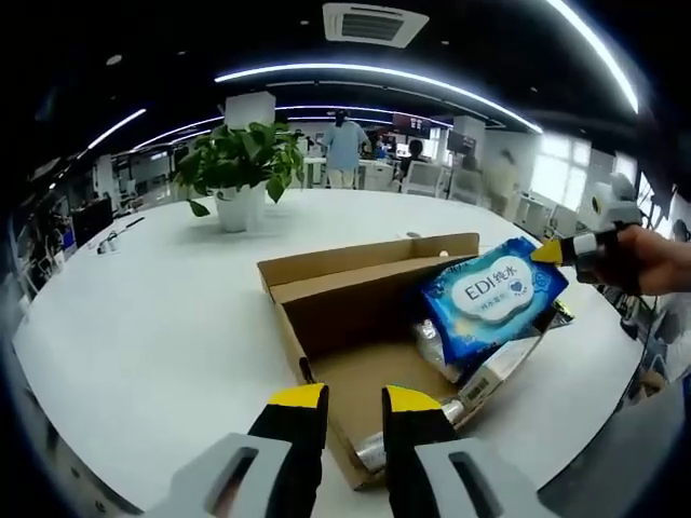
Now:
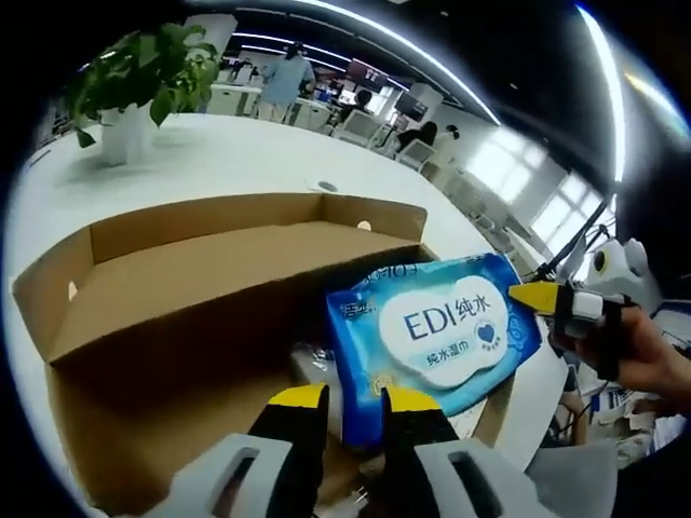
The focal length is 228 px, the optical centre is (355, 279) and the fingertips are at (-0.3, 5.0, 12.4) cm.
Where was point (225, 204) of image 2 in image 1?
[352, 250]
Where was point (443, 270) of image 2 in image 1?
[483, 259]
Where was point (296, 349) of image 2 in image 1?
[414, 324]
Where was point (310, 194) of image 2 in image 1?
[404, 240]
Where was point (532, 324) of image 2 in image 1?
[555, 273]
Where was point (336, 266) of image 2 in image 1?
[420, 270]
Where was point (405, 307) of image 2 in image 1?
[464, 284]
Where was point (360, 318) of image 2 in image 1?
[442, 296]
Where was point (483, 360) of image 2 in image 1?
[517, 302]
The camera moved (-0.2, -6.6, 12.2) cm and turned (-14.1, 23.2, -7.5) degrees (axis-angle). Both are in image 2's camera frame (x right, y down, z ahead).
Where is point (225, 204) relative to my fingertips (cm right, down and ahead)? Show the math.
Same point in image 1: (352, 250)
Lens distortion: too large to triangulate
Depth by eye ~ 20.1 cm
Right of the camera ~ -13.7 cm
Down from the camera ~ -7.9 cm
From the fingertips = (right, down, depth) - fingertips = (-13.7, -7.9, 20.1) - (-0.3, 5.0, 12.4) = (-13.4, -12.9, 7.7) cm
Between the fingers? no
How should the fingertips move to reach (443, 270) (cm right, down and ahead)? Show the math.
Same point in image 1: (483, 259)
Lens distortion: too large to triangulate
Depth by eye ~ 16.4 cm
Right of the camera ~ 6.7 cm
Down from the camera ~ -0.7 cm
From the fingertips = (right, down, depth) - fingertips = (6.7, -0.7, 16.4) - (-0.3, 5.0, 12.4) = (7.0, -5.7, 4.0) cm
Between the fingers? no
